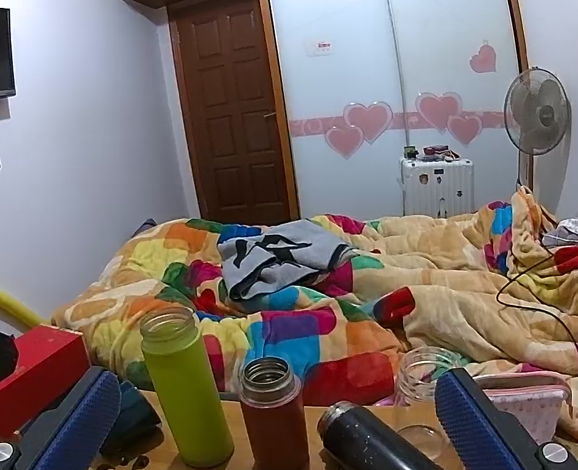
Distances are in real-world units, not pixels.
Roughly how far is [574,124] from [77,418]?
6.774 feet

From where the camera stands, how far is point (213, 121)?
2.866m

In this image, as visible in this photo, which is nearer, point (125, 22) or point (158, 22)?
point (125, 22)

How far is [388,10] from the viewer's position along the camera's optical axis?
1874 millimetres

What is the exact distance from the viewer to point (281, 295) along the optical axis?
83.9cm

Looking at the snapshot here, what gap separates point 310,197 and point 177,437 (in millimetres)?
2037

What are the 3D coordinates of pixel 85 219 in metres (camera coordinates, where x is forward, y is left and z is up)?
(1.818, 1.086, 0.100)

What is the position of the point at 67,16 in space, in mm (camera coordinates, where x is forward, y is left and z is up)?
(1599, 1220, 1270)

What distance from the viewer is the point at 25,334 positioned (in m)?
0.670

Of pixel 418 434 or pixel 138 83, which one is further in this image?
pixel 138 83

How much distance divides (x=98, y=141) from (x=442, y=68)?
2.033m

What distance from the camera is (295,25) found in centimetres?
201.3

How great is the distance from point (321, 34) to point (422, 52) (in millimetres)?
591

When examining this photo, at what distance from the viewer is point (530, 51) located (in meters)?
1.689

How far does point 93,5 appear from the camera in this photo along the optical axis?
1.818m

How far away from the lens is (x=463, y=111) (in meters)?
1.971

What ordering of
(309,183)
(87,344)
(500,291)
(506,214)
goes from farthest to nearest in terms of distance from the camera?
(309,183), (506,214), (500,291), (87,344)

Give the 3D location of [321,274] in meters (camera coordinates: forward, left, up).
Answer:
(0.903, -0.078, -0.095)

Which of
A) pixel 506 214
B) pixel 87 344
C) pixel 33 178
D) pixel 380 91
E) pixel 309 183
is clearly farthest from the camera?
pixel 309 183

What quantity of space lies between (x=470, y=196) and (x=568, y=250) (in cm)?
111.6

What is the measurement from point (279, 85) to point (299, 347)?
180.4 cm

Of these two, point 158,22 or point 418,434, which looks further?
point 158,22

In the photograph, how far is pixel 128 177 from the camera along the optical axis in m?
2.244
